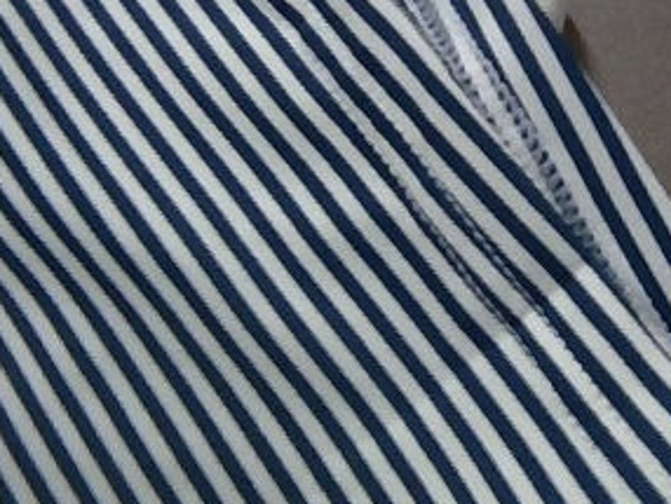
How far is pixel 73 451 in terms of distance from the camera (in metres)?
0.204

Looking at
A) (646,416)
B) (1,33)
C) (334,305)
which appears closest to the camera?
(646,416)

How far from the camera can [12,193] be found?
219mm

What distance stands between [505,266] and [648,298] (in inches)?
1.03

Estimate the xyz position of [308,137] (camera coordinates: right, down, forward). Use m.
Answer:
(-0.005, -0.022, 0.212)

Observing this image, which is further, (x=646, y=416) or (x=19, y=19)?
(x=19, y=19)

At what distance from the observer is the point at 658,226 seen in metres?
0.189

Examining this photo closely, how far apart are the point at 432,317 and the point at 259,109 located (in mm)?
55

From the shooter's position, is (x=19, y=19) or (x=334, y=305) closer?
(x=334, y=305)

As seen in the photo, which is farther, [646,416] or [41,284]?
[41,284]

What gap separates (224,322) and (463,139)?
0.055 metres

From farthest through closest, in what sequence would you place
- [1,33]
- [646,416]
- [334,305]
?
[1,33] > [334,305] > [646,416]

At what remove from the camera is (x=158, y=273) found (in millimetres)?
208

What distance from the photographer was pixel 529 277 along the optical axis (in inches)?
7.54

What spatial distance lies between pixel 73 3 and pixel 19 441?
88 mm

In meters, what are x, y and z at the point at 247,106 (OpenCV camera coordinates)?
(-0.017, -0.028, 0.216)

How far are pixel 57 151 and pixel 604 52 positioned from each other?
109 millimetres

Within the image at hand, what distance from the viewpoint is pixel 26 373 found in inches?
8.26

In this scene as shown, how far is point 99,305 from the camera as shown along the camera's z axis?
211 mm

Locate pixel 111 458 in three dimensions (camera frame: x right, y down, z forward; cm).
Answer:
(-4.0, 3.7, 20.2)

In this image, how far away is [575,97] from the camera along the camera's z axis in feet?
0.638

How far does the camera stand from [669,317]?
186 mm

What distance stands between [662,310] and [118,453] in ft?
0.332
